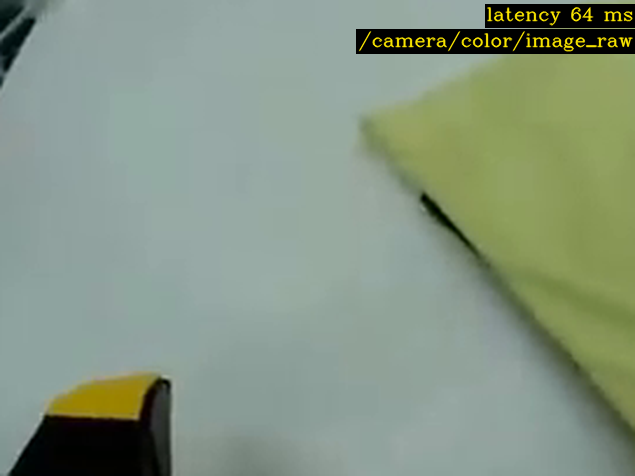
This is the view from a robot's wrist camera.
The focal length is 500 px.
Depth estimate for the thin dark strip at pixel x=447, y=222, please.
~17.6 cm
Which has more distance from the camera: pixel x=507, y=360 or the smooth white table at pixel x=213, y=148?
The smooth white table at pixel x=213, y=148
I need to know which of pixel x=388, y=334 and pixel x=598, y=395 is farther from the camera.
Pixel x=388, y=334
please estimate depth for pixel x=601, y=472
~10.9 cm
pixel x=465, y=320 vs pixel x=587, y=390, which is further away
Pixel x=465, y=320
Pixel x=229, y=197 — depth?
~22.5 cm
